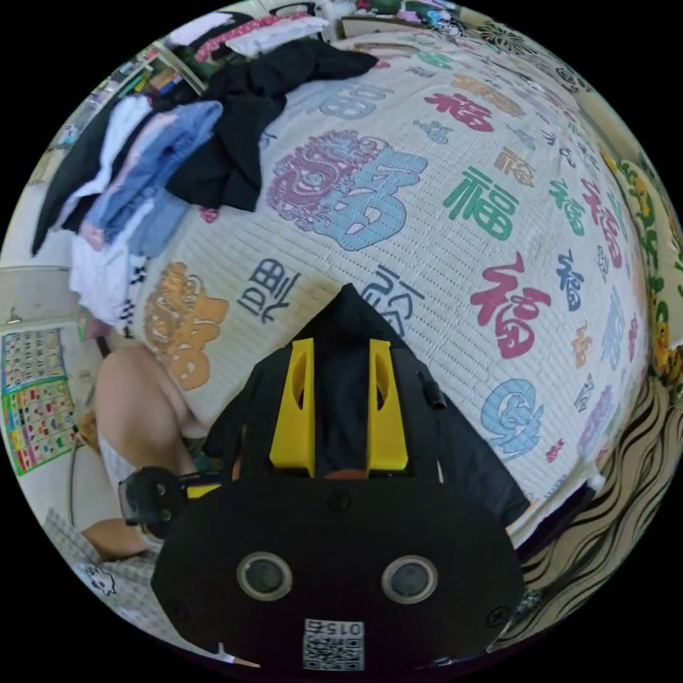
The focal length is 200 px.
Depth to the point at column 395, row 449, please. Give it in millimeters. 62 millimetres
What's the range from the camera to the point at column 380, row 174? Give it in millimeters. 157 millimetres
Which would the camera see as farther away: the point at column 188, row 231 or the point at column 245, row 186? the point at column 188, row 231
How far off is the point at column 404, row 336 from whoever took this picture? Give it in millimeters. 177 millimetres
